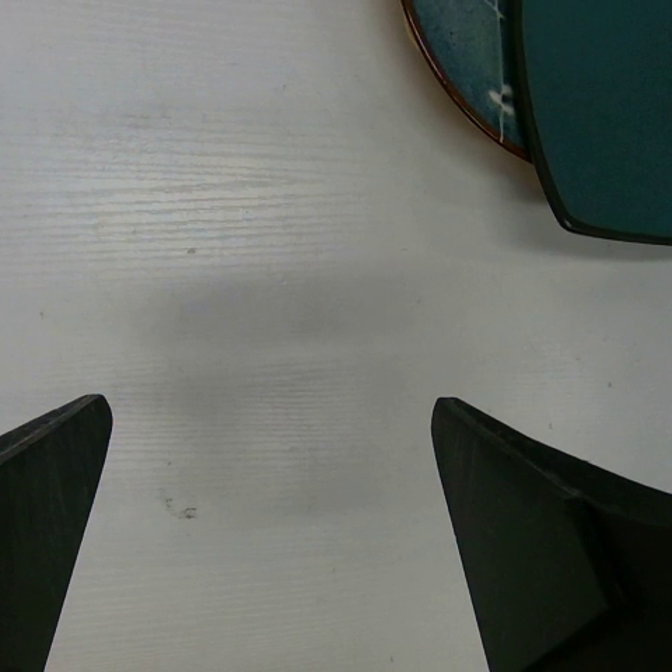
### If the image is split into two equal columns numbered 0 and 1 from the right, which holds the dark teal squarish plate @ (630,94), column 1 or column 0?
column 0

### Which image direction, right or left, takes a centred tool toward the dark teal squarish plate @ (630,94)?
right

